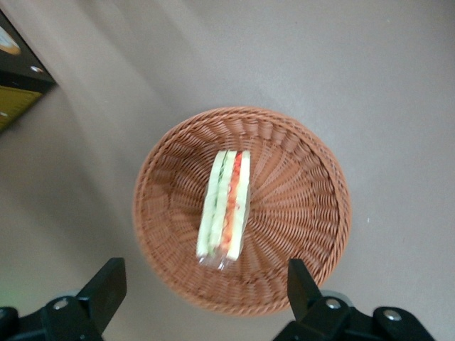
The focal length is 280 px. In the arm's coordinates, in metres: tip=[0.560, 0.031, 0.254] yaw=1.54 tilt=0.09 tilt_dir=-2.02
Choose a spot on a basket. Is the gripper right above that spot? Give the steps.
Basket: at (298, 214)
Where the gripper would land: (230, 198)
Error right in the image ≈ 0.095 m
Error up in the image ≈ -0.038 m
Image right, in the arm's axes = (cos(yaw), sin(yaw)) = (cos(1.54), sin(1.54)) = (0.031, 1.000)
Image up, in the arm's axes = (-sin(yaw), cos(yaw)) = (-1.000, 0.031)
Move = error right * image right + error up * image up = 0.095 * (0.031, 1.000) + (-0.038) * (-1.000, 0.031) = (0.041, 0.094) m
Goal = tip + move = (0.560, 0.031) + (0.041, 0.094) = (0.601, 0.125) m
Distance to move = sqrt(0.041^2 + 0.094^2) = 0.103 m
Lined up (within 0.02 m)? 0.103 >= 0.02, so no
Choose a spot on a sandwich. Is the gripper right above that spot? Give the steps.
Sandwich: at (226, 207)
Where the gripper would land: (230, 198)
Error right in the image ≈ -0.004 m
Error up in the image ≈ -0.010 m
Image right, in the arm's axes = (cos(yaw), sin(yaw)) = (cos(1.54), sin(1.54)) = (0.031, 1.000)
Image up, in the arm's axes = (-sin(yaw), cos(yaw)) = (-1.000, 0.031)
Move = error right * image right + error up * image up = -0.004 * (0.031, 1.000) + (-0.010) * (-1.000, 0.031) = (0.010, -0.004) m
Goal = tip + move = (0.560, 0.031) + (0.010, -0.004) = (0.570, 0.027) m
Distance to move = sqrt(0.010^2 + (-0.004)^2) = 0.011 m
Lined up (within 0.02 m)? 0.011 < 0.02, so yes
